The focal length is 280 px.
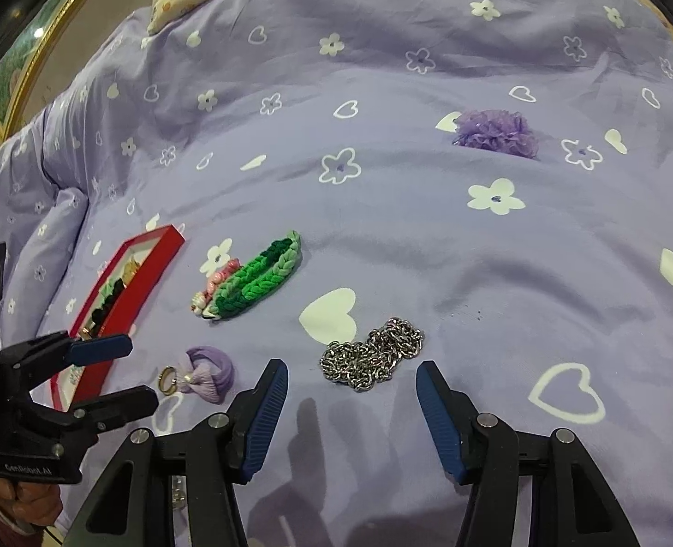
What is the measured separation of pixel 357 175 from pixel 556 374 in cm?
21.8

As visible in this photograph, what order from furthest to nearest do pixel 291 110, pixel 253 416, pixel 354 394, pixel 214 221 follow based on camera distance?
pixel 291 110, pixel 214 221, pixel 354 394, pixel 253 416

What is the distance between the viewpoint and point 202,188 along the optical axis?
372mm

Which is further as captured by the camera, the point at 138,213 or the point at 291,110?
the point at 138,213

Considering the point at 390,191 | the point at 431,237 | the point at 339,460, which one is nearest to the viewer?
the point at 339,460

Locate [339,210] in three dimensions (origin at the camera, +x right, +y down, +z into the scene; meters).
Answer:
(0.002, -0.051, 0.225)

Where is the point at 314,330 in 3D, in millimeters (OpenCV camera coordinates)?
(-13, 34, 168)

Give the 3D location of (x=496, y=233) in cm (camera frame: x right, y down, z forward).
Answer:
(9.9, -2.7, 15.6)

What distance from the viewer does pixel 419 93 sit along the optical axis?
0.303 m

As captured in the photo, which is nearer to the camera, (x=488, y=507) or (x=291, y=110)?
(x=488, y=507)

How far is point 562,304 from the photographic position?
11.7cm

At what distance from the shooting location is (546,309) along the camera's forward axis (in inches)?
4.69

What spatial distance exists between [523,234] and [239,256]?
22.3 centimetres

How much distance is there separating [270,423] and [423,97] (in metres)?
0.372

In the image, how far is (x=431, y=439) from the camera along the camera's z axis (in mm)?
101

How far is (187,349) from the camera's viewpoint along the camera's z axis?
0.197 metres

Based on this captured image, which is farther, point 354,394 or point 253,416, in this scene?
point 354,394

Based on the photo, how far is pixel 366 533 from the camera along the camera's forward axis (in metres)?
0.081

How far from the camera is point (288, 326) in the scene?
6.96 inches

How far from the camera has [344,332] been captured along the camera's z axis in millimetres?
161

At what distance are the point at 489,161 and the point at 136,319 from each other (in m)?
0.379

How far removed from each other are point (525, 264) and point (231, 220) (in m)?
0.271

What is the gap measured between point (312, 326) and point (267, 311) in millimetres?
39
